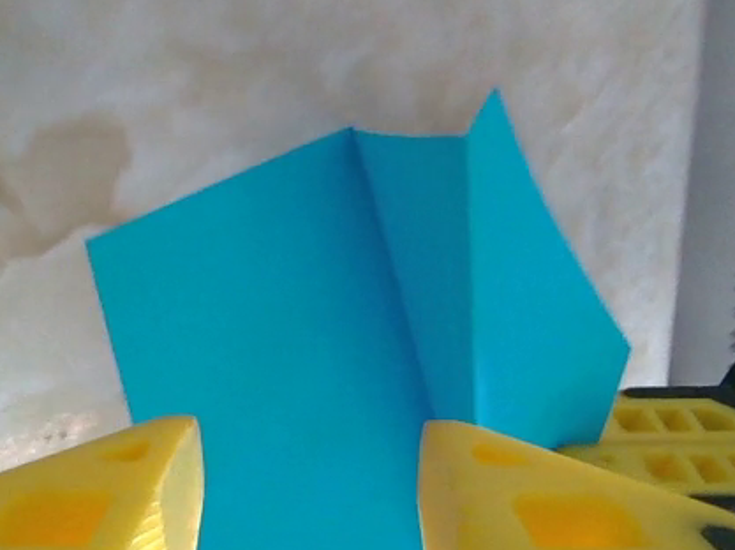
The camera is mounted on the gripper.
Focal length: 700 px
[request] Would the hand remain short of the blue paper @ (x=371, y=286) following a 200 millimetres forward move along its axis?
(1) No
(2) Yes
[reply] 1
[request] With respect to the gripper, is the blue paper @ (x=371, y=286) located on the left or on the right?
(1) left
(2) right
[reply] 2
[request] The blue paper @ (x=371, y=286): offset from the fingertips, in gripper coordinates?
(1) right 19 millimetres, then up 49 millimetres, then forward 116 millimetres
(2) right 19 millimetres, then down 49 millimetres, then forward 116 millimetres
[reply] 2
